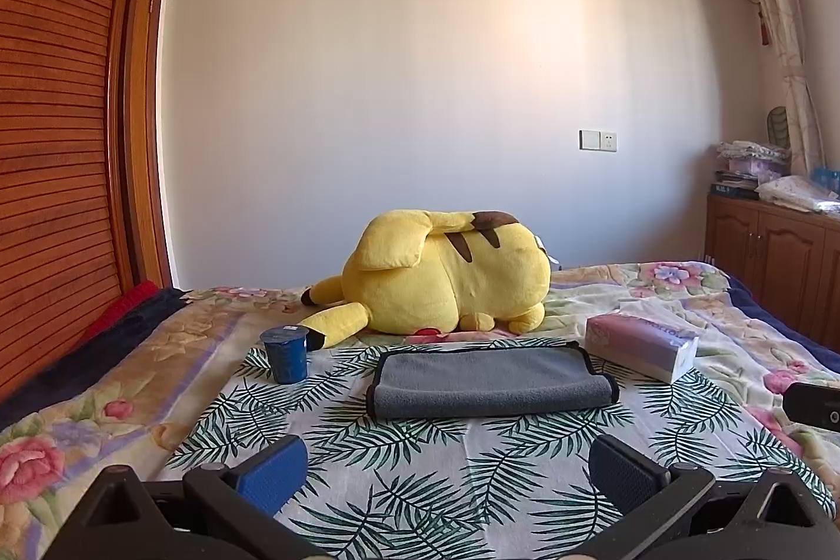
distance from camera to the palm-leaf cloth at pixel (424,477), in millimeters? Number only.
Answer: 390
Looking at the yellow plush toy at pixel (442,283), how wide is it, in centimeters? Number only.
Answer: 22.1
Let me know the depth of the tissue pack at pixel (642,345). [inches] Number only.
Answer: 22.3
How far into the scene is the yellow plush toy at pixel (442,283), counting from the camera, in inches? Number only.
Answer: 30.2
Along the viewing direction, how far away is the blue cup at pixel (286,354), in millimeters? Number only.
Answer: 553
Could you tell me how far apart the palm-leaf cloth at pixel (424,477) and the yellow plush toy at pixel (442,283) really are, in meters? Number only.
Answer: 0.439
